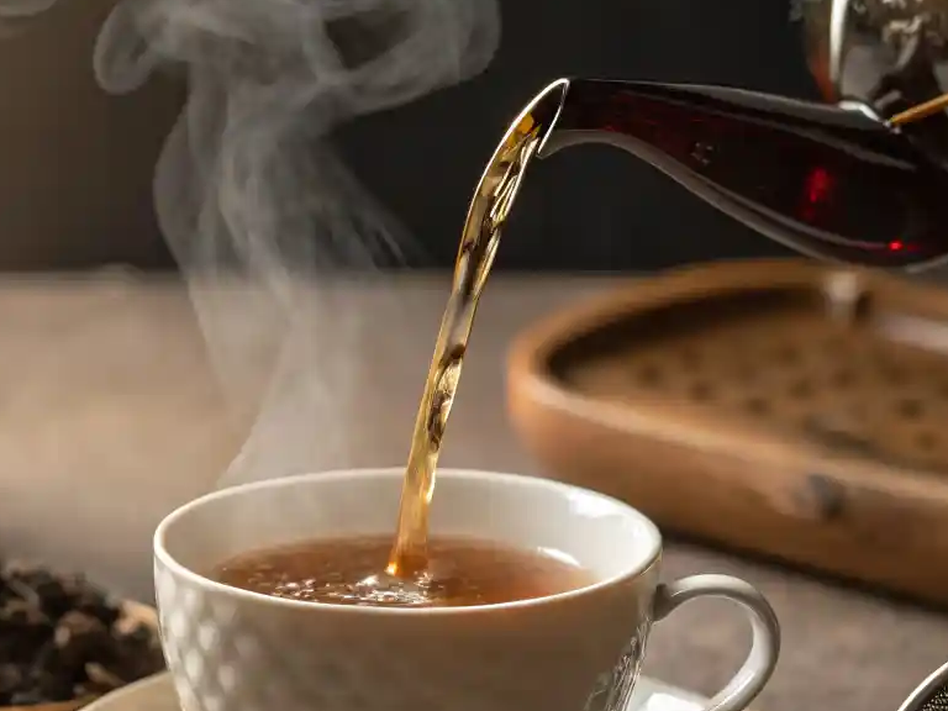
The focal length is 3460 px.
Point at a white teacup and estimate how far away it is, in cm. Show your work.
Pixel: (427, 674)
Edge pixels: (170, 662), (768, 668)
Apparent span = √((768 − 170)² + (668 − 662)²) = 598 px
Actual span ≈ 11.5 cm
Depth = focal length × actual span / apparent span = 3460 × 11.5 / 598 = 66.5 cm
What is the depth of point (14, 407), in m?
1.108
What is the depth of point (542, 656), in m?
0.659
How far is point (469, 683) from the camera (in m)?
0.656
